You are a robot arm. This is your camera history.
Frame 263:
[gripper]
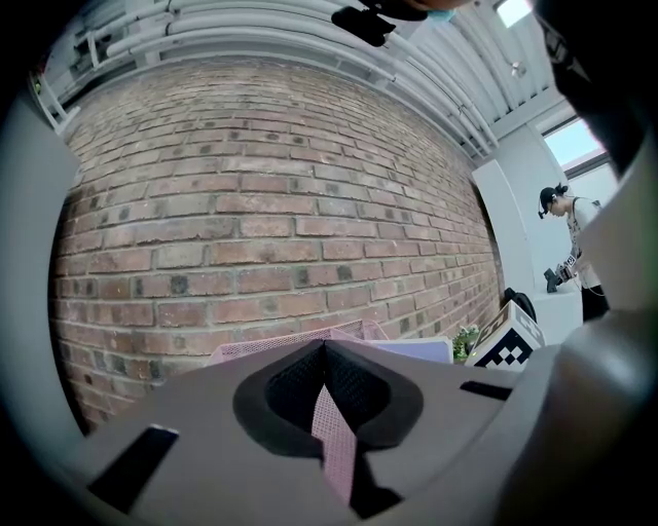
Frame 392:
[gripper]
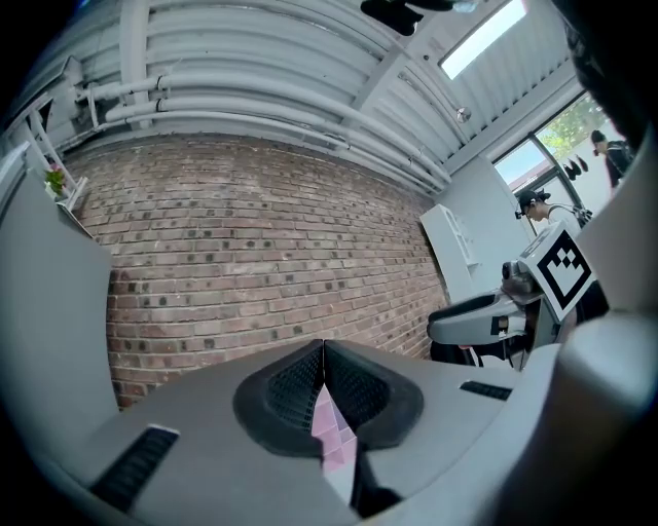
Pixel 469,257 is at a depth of 124.9 centimeters.
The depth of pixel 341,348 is 9.2 centimeters.
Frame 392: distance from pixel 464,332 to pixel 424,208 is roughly 229.5 centimeters
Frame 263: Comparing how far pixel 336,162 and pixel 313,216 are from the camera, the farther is pixel 336,162.
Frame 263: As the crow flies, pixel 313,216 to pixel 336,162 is 22.1 centimeters.
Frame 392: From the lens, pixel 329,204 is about 102.9 centimeters away.
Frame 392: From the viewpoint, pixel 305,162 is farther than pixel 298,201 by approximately 18.2 centimeters.
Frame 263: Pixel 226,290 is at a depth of 27.8 centimeters.
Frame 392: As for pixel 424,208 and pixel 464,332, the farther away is pixel 424,208.
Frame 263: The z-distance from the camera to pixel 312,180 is 39.5 centimeters.
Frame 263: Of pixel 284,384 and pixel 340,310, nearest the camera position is pixel 284,384.
